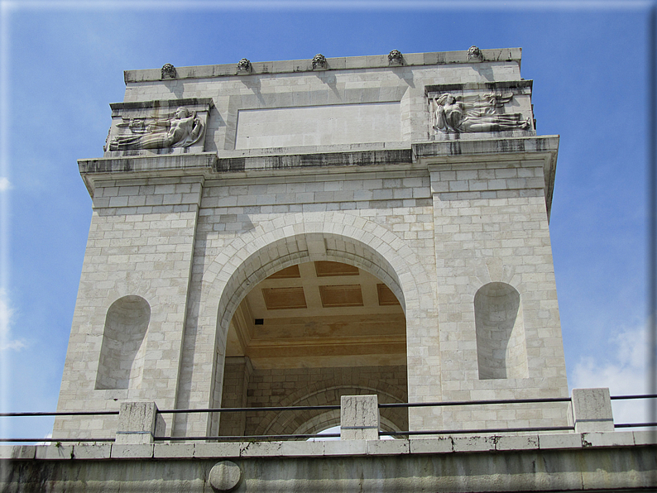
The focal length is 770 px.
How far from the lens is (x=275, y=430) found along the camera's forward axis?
23.7m

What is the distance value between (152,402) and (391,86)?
1103cm

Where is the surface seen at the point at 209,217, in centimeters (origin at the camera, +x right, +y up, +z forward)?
(-298, 74, 1936)

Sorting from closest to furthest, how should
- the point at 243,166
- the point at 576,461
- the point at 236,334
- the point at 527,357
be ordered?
the point at 576,461 < the point at 527,357 < the point at 243,166 < the point at 236,334

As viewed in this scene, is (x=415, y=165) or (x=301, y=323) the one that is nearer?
(x=415, y=165)

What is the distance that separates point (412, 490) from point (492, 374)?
488 centimetres

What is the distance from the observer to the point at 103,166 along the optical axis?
778 inches

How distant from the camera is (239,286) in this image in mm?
19188

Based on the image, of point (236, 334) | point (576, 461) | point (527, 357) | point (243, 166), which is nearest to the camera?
point (576, 461)

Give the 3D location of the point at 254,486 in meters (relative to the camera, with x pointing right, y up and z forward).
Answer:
(-1.26, -4.09, 13.12)

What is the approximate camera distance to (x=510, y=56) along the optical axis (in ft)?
69.1

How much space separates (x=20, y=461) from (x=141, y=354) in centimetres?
461

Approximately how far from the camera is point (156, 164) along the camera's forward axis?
19.6 metres

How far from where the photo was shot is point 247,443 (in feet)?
44.2

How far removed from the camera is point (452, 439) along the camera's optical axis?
1306 cm

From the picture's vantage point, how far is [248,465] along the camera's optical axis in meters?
13.3

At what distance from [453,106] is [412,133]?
129 cm

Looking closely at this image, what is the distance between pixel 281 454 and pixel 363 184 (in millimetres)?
8116

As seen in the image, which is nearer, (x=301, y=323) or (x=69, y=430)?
(x=69, y=430)

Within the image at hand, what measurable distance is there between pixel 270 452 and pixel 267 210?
295 inches

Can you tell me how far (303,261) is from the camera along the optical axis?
19812mm

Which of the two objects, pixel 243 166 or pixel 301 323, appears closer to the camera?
pixel 243 166

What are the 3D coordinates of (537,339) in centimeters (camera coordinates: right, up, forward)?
(453, -202, 1673)
